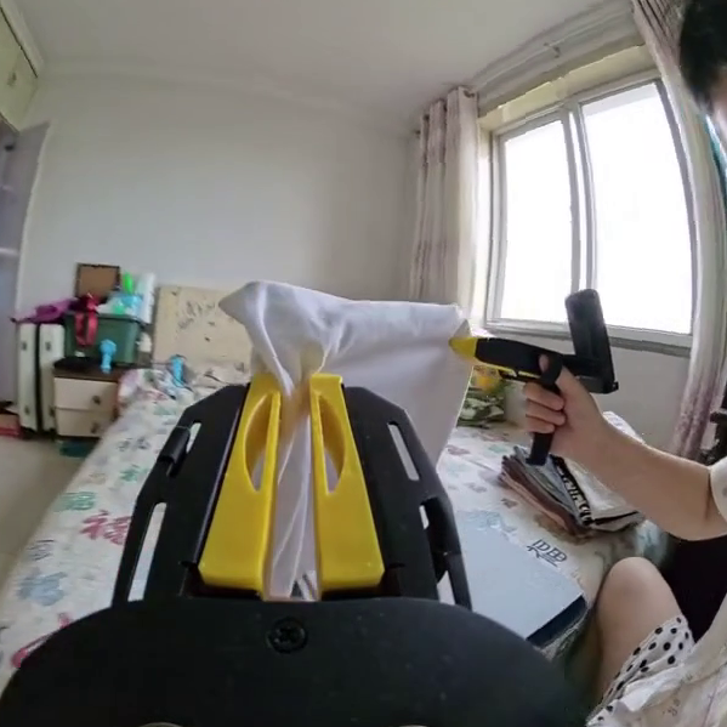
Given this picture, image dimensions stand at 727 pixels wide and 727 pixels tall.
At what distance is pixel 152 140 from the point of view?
2480mm

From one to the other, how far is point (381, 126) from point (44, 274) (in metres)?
3.992

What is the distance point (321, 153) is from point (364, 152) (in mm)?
530

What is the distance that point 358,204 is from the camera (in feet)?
11.666

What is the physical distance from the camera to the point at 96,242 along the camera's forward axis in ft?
8.057

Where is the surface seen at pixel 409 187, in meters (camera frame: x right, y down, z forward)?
(0.607, -2.057, 3.764)

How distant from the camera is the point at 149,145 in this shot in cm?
248.0

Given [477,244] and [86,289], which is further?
[477,244]

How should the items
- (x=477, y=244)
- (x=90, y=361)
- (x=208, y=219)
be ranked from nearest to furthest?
1. (x=90, y=361)
2. (x=208, y=219)
3. (x=477, y=244)

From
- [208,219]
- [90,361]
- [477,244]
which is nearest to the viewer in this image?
[90,361]

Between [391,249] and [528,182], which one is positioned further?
[391,249]

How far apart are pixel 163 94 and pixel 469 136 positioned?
10.114 feet

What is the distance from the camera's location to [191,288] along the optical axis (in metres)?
2.983

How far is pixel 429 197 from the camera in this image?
11.450 ft

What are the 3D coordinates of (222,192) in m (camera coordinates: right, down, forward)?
(-1.315, -1.700, 2.910)

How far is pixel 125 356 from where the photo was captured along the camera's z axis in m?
2.589

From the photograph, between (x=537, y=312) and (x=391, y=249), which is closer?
(x=537, y=312)

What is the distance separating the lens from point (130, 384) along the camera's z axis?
7.709ft

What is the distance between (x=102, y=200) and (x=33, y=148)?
104.2 centimetres

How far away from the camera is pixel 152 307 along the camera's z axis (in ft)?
9.396

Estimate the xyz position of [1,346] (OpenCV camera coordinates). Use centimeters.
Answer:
(-345.0, -19.2, 206.2)

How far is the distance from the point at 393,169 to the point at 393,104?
29.66 inches

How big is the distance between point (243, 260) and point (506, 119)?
10.172ft
